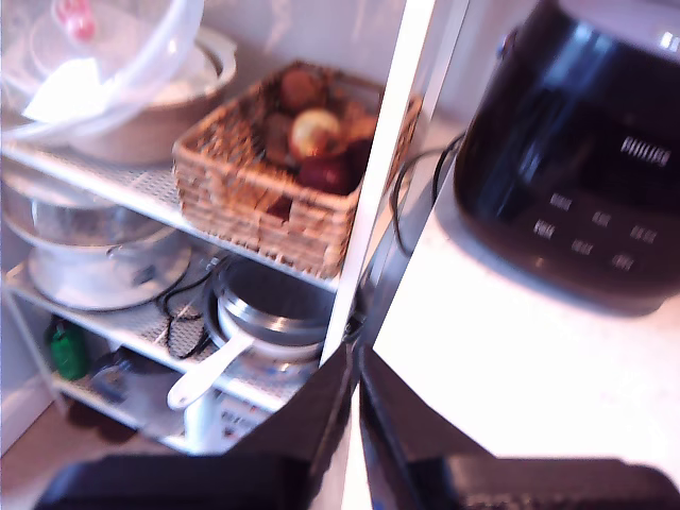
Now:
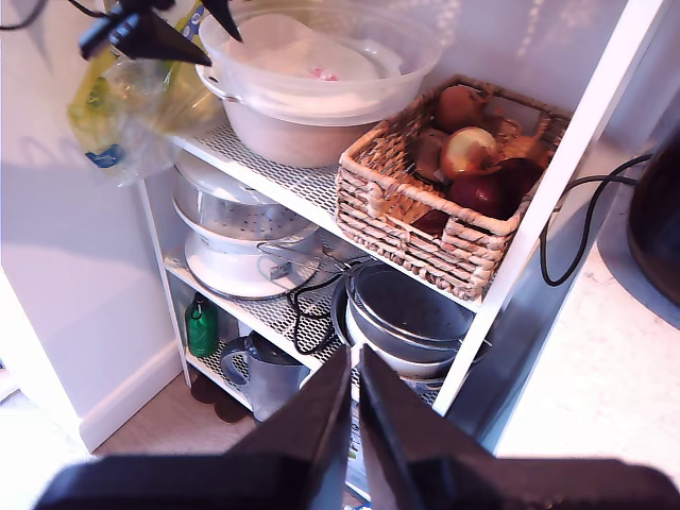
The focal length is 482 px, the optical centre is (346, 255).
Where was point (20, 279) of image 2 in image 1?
out of view
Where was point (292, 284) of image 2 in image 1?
[160, 288]
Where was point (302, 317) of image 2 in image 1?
[174, 322]
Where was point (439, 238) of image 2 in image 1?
[287, 221]
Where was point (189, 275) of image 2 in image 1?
[39, 295]
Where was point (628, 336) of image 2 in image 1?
[461, 292]
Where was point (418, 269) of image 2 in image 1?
[274, 254]
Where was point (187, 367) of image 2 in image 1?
[58, 395]
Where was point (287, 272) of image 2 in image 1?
[151, 276]
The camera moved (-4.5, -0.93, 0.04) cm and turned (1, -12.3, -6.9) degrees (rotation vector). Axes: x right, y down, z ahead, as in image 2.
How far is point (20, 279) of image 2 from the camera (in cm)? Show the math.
Same point in image 1: out of view, so can't triangulate
Depth by eye ≈ 74.8 cm
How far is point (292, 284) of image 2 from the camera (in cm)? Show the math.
Same point in image 1: (160, 288)
Lens distortion: small
With the camera's turn undone = (160, 288) rotated by (-1, 12.3, 6.9) degrees = (268, 279)
Parallax in x = 268 − 292 = -24 px
Pixels from centre = 268 − 346 = -78 px
Depth = (focal length × move right − pixels from centre × move ahead) / parallax = (482 × (-4.5) − (-78) × 0.04) / (-24) = (-2169 − (-3.12)) / (-24) = -2165.88 / (-24) = 90.2 cm
